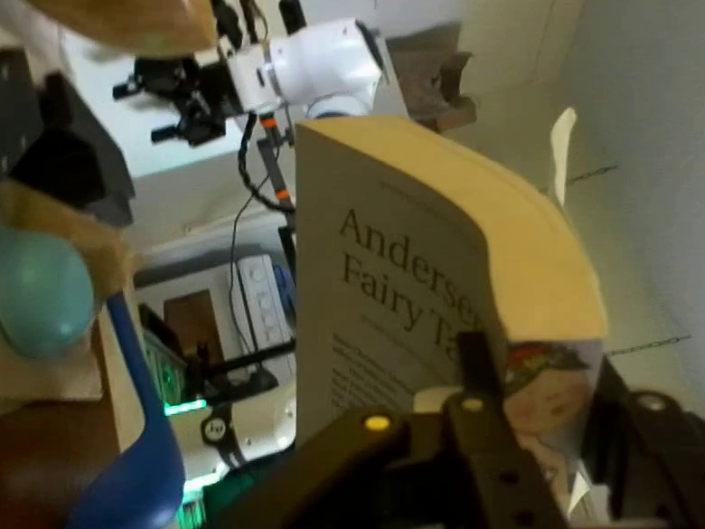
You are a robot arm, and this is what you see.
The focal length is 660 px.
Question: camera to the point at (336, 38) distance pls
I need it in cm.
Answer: roughly 76.9 cm

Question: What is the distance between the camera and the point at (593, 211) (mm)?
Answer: roughly 3084 mm

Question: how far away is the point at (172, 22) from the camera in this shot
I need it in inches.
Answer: roughly 17.2 in

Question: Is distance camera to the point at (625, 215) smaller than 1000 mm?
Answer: no

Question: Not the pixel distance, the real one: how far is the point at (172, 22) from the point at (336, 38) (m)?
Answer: roughly 0.363 m

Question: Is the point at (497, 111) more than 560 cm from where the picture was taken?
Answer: no

